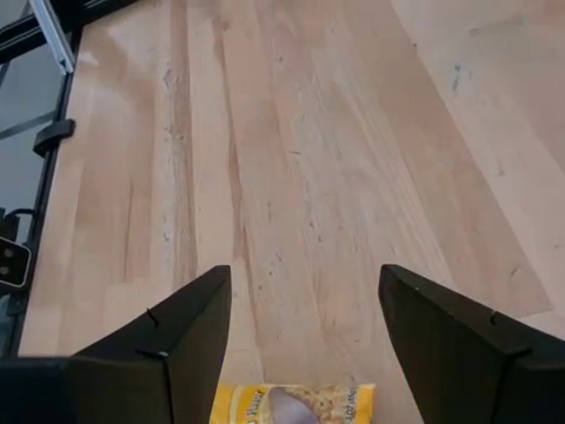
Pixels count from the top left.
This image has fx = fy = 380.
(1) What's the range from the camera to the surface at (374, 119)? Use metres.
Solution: 0.337
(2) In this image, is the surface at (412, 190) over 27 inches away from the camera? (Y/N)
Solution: N
